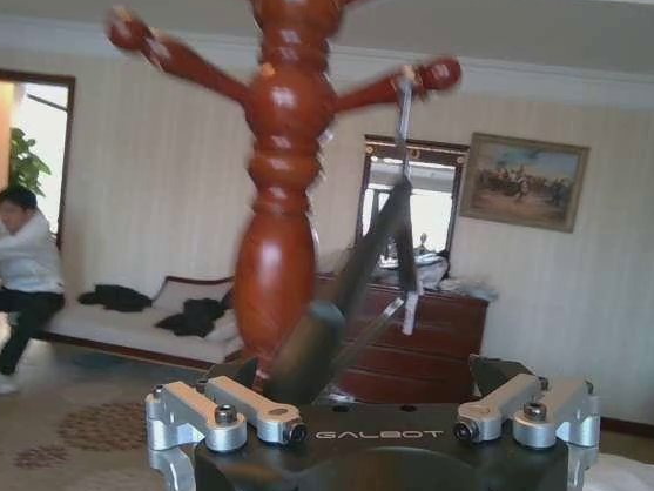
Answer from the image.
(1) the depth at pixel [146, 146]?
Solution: 371.9 cm.
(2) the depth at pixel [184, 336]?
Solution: 297.3 cm.
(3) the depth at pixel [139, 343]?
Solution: 297.7 cm.
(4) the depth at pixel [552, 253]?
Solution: 332.3 cm.
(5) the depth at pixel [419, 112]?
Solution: 342.6 cm.
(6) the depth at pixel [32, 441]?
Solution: 224.7 cm.
